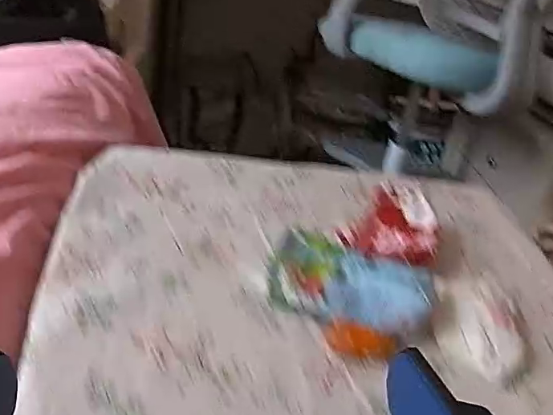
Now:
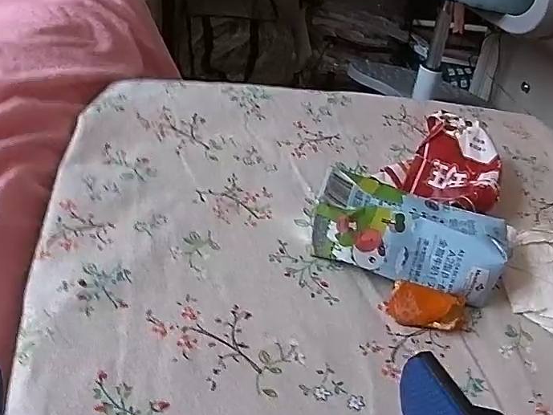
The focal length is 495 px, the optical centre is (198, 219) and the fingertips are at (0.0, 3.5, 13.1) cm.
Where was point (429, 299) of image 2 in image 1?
[362, 335]
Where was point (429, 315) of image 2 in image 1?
[362, 348]
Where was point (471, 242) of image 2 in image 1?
[401, 291]
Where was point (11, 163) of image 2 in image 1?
[22, 207]
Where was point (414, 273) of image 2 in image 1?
[351, 314]
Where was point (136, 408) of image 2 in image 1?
[119, 403]
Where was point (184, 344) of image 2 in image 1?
[159, 358]
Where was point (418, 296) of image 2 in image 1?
[353, 332]
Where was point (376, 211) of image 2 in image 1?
[322, 265]
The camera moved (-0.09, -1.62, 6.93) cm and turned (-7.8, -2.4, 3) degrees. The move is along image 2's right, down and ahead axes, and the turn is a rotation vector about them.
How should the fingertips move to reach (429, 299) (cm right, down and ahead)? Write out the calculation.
Same point in image 1: (362, 335)
Lens distortion: too large to triangulate
Depth by eye ≈ 25.7 cm
Right of the camera ≈ 13.1 cm
Down from the camera ≈ 4.5 cm
From the fingertips = (right, down, depth) − fingertips = (13.1, 4.5, 25.7) − (0.0, 3.5, 13.1) = (13.1, 1.0, 12.6) cm
Between the fingers? no
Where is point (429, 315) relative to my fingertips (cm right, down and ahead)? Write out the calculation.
Same point in image 1: (362, 348)
Lens distortion: large, but it has little effect on this depth
Without the rotation = (362, 348) rotated by (7.8, 2.4, -3) degrees = (386, 270)
Parallax in y = 270 − 315 = -45 px
Pixels from centre = 270 − 219 = 51 px
Depth = (focal length × move down − pixels from centre × move ahead) / parallax = (495 × (-1.62) − 51 × 6.93) / (-45) = (-801.9 − 353.43) / (-45) = -1155.33 / (-45) = 25.7 cm
Right of the camera ≈ 13.2 cm
Down from the camera ≈ 5.5 cm
From the fingertips = (right, down, depth) − fingertips = (13.2, 5.5, 25.7) − (0.0, 3.5, 13.1) = (13.2, 2.0, 12.6) cm
Between the fingers? no
